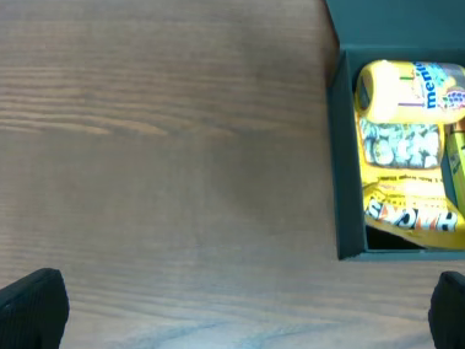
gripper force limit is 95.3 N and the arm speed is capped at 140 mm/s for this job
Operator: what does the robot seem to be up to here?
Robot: it seems to be packing or unpacking small yellow items in a dark green box.
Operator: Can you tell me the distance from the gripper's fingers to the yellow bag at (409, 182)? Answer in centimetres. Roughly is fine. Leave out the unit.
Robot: 30
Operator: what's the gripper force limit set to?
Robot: 95.3 N
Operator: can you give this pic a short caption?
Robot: open box of yellow goodies on a wooden table
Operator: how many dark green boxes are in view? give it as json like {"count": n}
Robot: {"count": 1}
